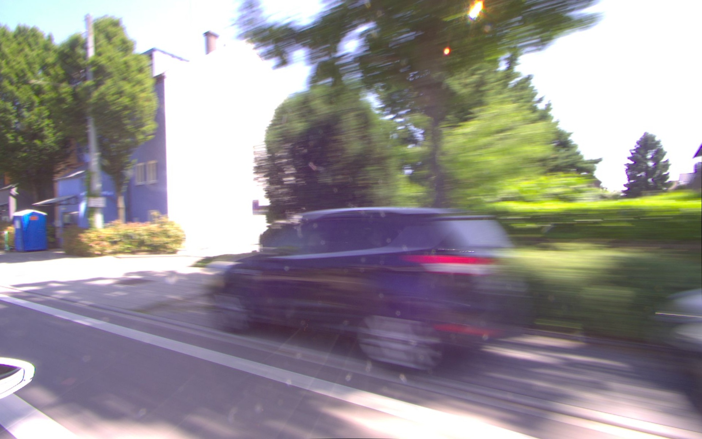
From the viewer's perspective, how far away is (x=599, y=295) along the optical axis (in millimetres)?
4910

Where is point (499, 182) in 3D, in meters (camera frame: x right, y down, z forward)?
(4.15, -1.18, 10.07)

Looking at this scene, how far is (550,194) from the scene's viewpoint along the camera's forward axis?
13.1 m

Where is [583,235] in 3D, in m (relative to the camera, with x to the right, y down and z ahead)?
(5.50, 0.20, 8.49)

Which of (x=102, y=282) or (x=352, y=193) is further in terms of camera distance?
(x=352, y=193)

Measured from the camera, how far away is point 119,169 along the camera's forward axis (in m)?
17.9

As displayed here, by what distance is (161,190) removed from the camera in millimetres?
20188

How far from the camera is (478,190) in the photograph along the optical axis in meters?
10.7

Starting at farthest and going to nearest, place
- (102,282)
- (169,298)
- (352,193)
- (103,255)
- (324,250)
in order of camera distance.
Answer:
(103,255) > (352,193) > (102,282) > (169,298) > (324,250)

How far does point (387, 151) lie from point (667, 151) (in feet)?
276

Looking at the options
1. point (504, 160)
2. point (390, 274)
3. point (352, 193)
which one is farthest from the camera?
point (352, 193)

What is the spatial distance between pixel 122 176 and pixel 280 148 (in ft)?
37.0

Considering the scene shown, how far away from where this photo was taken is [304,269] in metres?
4.41

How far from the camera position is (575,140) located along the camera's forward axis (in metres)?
38.0

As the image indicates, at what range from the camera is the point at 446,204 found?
6.74 m

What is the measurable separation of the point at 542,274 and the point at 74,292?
10.1 meters

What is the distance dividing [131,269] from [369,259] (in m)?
11.4

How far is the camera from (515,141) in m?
9.65

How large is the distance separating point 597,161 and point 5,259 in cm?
4647

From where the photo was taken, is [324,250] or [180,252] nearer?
[324,250]

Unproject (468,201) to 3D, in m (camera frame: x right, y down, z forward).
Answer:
(3.78, -0.77, 11.57)

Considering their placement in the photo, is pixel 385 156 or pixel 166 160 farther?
pixel 166 160

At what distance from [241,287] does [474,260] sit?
122 inches
